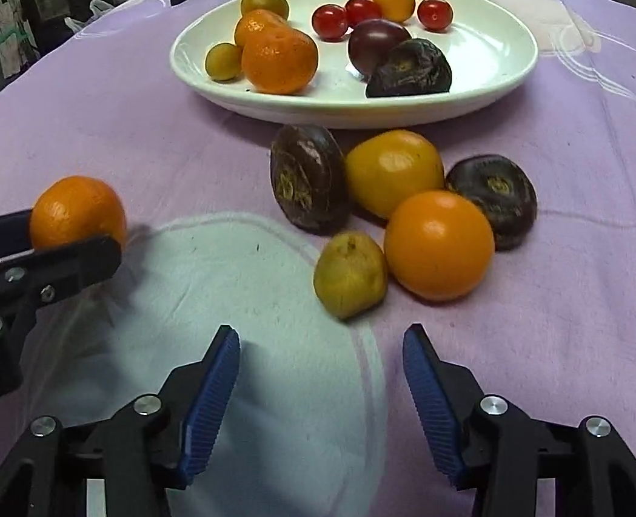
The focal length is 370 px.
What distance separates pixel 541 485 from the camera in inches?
3.54

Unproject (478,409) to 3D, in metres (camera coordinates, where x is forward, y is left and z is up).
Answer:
(0.074, -0.036, -0.034)

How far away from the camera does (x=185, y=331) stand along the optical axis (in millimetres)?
137

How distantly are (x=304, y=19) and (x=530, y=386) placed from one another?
0.32 meters

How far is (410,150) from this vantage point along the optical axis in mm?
136

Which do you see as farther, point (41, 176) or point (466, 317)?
point (41, 176)

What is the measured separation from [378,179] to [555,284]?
85 millimetres

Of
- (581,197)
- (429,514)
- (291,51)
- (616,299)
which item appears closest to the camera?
(429,514)

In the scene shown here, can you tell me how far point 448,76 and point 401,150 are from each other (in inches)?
2.36

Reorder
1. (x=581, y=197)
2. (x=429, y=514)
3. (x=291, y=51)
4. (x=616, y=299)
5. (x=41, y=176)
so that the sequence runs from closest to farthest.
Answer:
1. (x=429, y=514)
2. (x=616, y=299)
3. (x=581, y=197)
4. (x=291, y=51)
5. (x=41, y=176)

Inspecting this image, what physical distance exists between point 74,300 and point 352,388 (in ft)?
0.44

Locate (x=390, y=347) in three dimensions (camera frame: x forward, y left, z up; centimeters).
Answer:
(12.6, -2.5, -3.1)

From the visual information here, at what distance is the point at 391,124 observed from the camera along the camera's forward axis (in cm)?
16.5

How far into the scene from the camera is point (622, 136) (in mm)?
170

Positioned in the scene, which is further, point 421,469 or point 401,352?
point 401,352

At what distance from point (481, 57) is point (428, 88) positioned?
0.11 metres

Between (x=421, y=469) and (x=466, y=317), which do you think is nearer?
(x=421, y=469)

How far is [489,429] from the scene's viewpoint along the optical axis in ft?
0.23

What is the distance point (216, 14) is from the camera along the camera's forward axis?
10.16 inches

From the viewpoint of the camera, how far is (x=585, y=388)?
10.5 cm

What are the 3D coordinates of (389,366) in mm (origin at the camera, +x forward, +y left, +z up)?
(122, -24, -37)

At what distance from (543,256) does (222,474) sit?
0.489 ft

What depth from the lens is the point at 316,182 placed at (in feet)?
0.44
